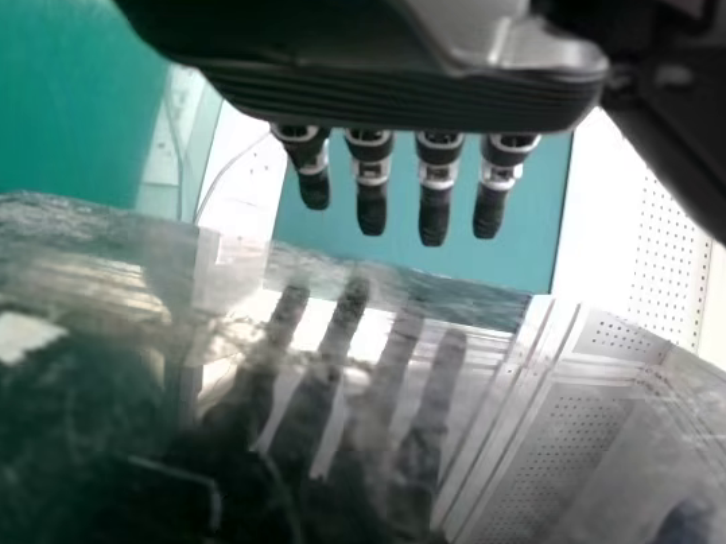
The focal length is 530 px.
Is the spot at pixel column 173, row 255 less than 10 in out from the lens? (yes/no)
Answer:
yes
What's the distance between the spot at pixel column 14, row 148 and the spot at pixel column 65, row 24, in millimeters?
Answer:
51 mm
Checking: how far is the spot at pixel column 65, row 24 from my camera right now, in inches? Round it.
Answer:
7 in
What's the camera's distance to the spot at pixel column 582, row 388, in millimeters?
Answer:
99 mm
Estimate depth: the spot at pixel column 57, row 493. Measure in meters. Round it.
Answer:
0.04 m
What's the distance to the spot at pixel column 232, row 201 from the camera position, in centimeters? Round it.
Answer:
44 cm
